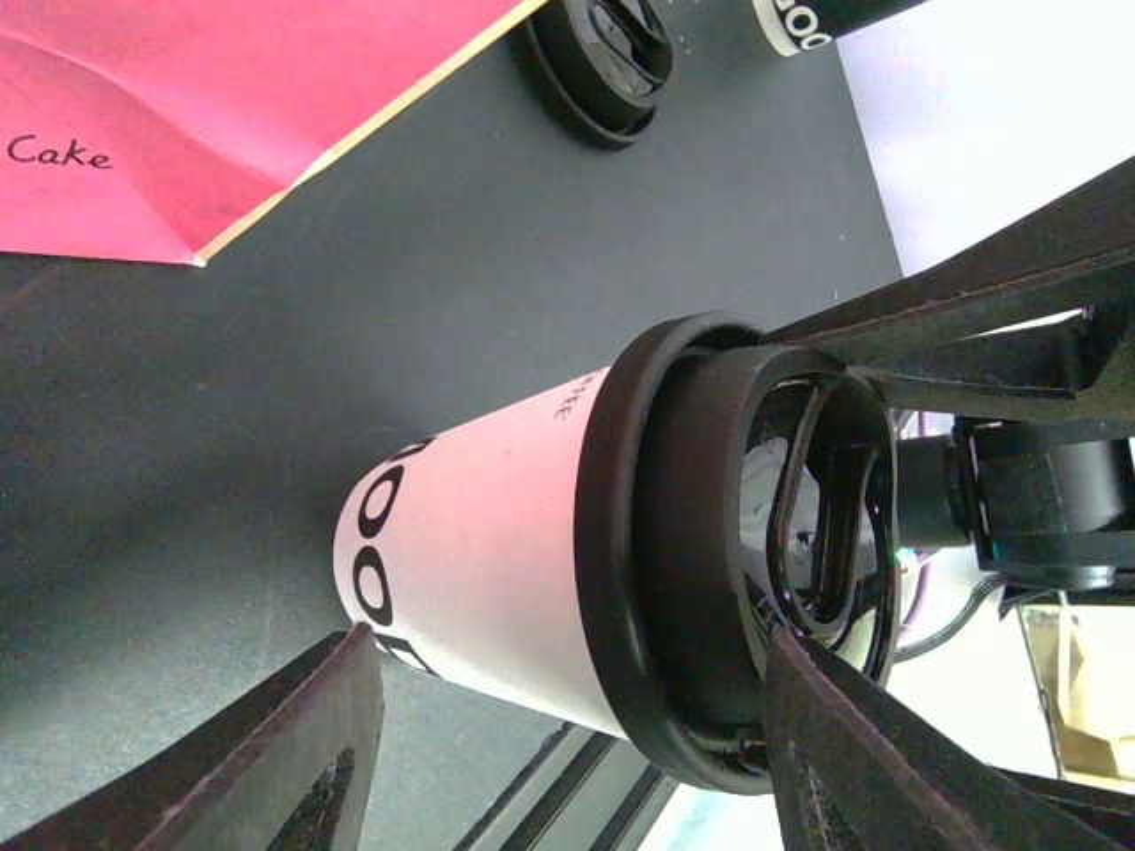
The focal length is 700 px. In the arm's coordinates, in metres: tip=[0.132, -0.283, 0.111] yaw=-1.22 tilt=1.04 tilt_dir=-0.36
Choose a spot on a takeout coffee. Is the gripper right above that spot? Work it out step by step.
Takeout coffee: pixel (497, 550)
Going straight down, the gripper lands at: (252, 644)
Error right in the picture ≈ 0.007 m
Error up in the picture ≈ 0.017 m
Picture right, in the arm's axes = (cos(yaw), sin(yaw)) = (cos(-1.22), sin(-1.22)) = (0.344, -0.939)
Picture up, in the arm's axes = (-sin(yaw), cos(yaw)) = (0.939, 0.344)
Move = error right × picture right + error up × picture up = 0.007 × (0.344, -0.939) + 0.017 × (0.939, 0.344) = (0.018, -0.001) m
New position = tip + move = (0.132, -0.283) + (0.018, -0.001) = (0.150, -0.284) m
Distance to move = √(0.018² + (-0.001)²) = 0.018 m
Lined up (within 0.02 m)? 0.018 < 0.02, so yes
